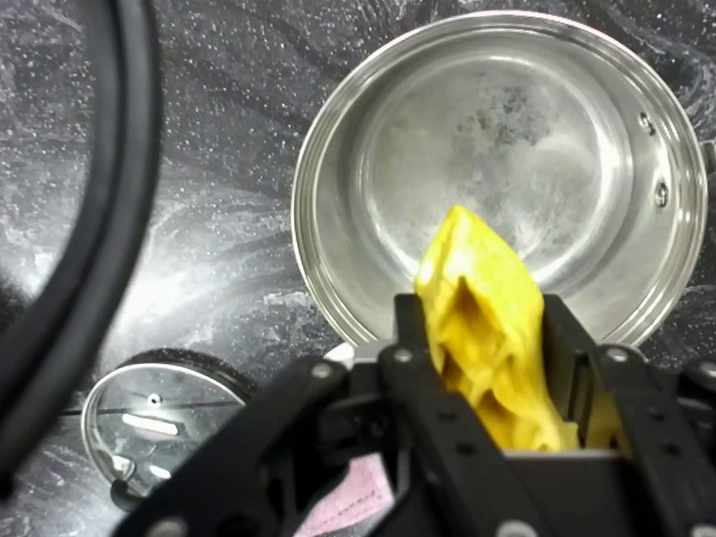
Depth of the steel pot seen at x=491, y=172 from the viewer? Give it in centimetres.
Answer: 32.2 cm
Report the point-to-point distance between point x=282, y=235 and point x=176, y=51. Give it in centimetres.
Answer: 12.9 cm
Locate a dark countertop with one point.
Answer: x=230, y=187
